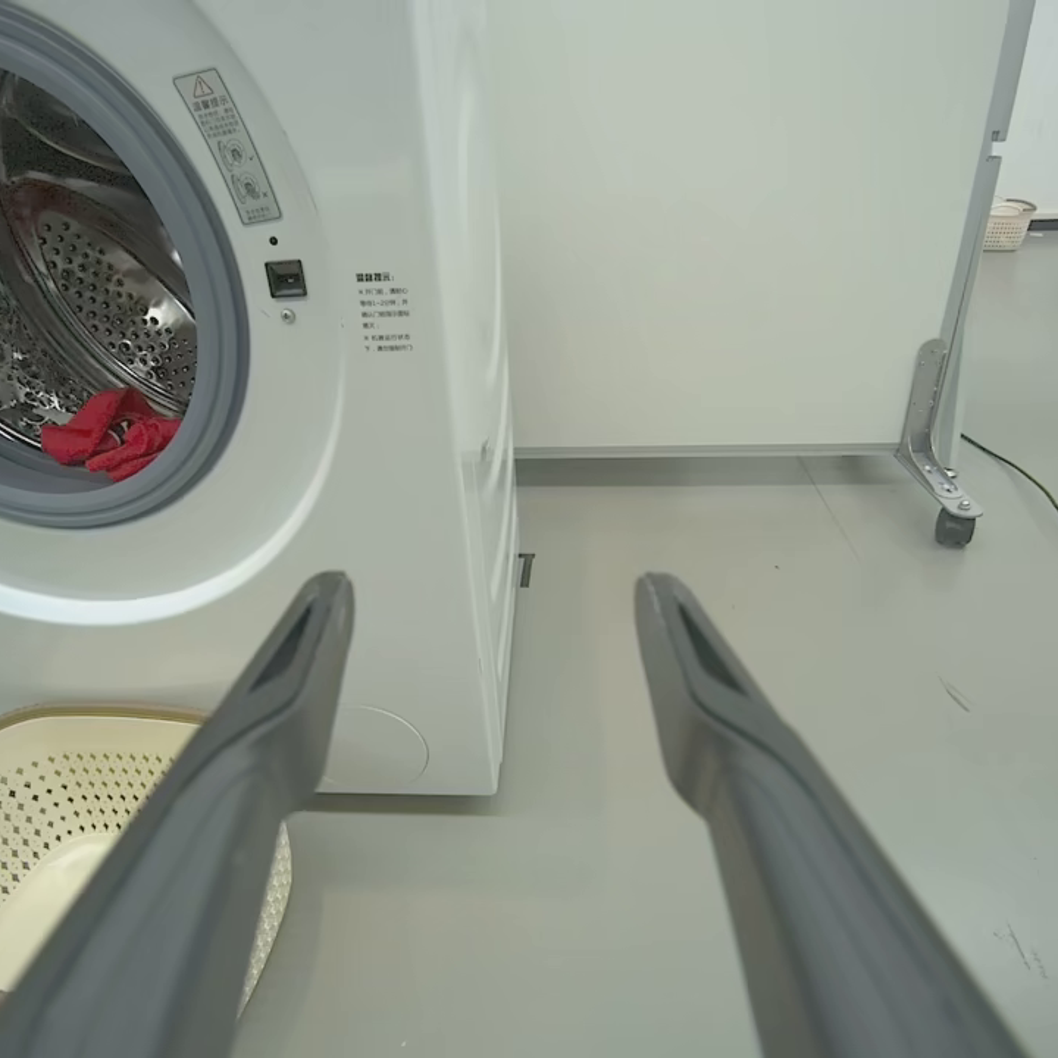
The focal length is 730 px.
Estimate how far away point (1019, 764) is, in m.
0.628
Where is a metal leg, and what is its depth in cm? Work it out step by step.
Position in the image: (919, 460)
Edge pixels: (916, 366), (949, 545)
Span in the image = √((949 - 916)² + (545 - 366)²) = 182 px
Actual span ≈ 23.8 cm
Distance from the camera = focal length · actual span / span in the image = 730 · 23.8 / 182 = 95.5 cm
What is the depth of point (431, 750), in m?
0.574
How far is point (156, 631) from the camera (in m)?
0.534
